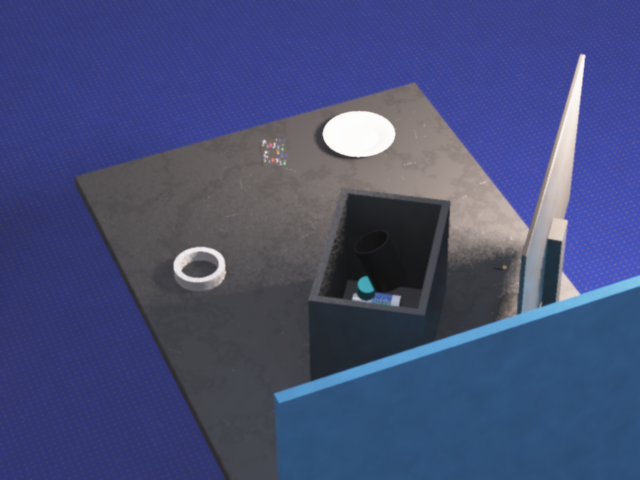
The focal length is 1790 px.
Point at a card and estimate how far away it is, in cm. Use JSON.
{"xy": [274, 152], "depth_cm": 369.1}
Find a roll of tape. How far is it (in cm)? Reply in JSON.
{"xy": [197, 256], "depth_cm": 344.6}
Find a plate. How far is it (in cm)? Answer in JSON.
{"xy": [358, 133], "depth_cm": 372.8}
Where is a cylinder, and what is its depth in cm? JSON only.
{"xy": [365, 289], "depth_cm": 327.5}
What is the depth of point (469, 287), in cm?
338.7
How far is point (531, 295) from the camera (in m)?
2.977
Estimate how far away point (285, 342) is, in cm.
328.5
